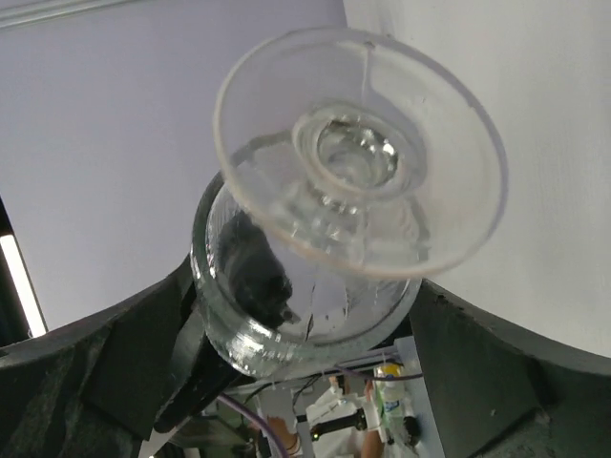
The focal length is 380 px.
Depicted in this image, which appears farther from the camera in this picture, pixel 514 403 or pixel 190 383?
pixel 190 383

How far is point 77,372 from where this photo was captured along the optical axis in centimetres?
7.8

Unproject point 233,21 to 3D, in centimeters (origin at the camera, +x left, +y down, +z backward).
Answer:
(16.8, -49.3, -86.7)

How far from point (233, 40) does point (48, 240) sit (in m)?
0.674

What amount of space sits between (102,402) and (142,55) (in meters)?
0.965

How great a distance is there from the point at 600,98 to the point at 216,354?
0.870ft

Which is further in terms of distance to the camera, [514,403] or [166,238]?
[166,238]

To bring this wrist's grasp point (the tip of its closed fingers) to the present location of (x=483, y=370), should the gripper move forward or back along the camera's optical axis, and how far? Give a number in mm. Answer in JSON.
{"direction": "back", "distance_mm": 61}

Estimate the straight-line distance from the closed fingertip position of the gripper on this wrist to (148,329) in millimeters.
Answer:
58

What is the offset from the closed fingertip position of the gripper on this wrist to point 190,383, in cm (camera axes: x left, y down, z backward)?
(5.6, 5.8, -4.4)

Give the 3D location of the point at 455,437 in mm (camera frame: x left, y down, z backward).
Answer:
(-42, 57, -103)

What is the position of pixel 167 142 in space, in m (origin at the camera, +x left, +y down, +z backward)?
(0.335, -0.218, -0.907)

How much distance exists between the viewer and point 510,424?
0.076 metres

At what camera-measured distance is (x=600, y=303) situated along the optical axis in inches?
9.97

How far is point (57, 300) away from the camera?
37.74 inches

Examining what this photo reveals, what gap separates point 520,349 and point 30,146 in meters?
1.101

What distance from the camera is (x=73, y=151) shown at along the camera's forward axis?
0.897 metres

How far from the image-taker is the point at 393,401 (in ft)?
3.326

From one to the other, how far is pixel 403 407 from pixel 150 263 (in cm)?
77.8

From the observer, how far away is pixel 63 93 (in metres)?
0.874

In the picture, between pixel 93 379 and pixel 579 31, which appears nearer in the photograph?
pixel 93 379

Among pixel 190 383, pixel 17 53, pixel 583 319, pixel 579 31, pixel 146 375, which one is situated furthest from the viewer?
pixel 17 53

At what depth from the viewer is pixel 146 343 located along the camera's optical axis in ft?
0.368

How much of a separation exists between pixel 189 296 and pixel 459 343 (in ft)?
0.390

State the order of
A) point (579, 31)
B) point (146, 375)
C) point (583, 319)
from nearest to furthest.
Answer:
point (146, 375) < point (579, 31) < point (583, 319)

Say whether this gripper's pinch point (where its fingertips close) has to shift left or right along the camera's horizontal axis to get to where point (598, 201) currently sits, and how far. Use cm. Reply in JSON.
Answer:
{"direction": "right", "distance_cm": 19.1}

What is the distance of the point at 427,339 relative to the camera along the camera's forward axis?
0.126 metres
